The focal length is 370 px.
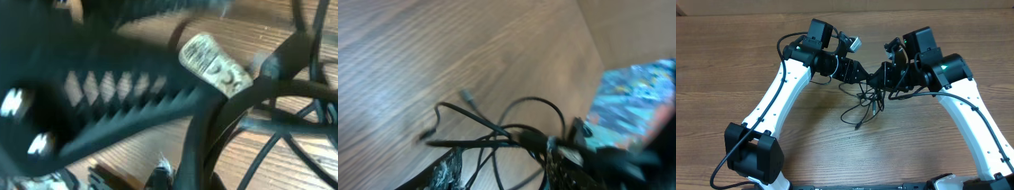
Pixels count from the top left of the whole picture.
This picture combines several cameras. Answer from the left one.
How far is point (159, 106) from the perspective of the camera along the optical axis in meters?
0.11

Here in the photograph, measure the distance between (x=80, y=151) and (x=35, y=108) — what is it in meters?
0.02

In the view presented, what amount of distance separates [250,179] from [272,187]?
27mm

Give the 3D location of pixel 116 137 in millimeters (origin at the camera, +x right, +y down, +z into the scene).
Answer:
(-16, 13, 115)

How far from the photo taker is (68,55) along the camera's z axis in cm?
8.6

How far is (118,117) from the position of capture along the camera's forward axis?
114 mm

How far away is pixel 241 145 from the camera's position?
411mm

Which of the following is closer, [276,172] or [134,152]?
[276,172]

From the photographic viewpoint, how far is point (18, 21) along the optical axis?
0.273 feet

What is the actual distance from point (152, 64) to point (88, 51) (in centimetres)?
1.7

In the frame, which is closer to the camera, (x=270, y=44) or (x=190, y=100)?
(x=190, y=100)

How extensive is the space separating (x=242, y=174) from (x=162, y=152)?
13.3 cm

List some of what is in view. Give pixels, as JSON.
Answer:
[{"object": "small plug", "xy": [216, 67]}]

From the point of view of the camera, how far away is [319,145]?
341mm

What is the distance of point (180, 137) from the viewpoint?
483 millimetres

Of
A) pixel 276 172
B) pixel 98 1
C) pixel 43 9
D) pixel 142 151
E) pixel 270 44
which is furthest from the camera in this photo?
pixel 142 151

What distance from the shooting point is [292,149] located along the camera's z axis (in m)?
0.36

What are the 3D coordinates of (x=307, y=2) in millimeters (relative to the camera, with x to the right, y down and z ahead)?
(126, -84, 318)
